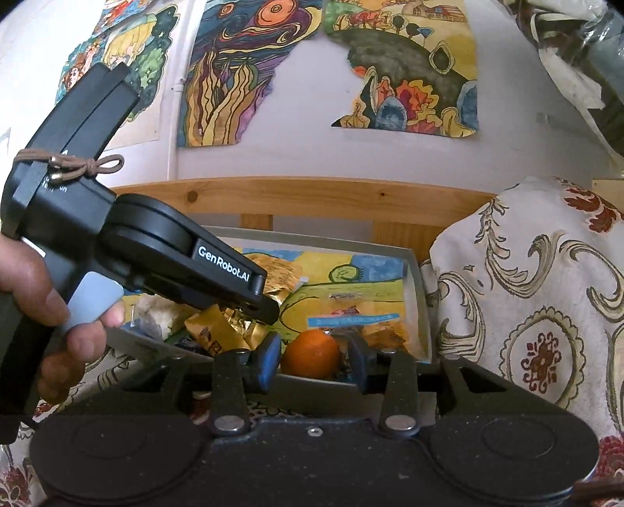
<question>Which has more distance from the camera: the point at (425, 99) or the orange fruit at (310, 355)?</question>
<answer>point at (425, 99)</answer>
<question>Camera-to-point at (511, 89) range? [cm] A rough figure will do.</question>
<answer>35</answer>
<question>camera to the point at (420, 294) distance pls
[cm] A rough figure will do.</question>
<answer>25</answer>
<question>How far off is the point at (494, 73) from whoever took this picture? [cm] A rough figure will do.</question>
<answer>34</answer>
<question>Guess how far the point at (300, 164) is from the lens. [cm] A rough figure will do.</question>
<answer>45</answer>
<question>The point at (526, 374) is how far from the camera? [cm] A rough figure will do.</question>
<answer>14</answer>
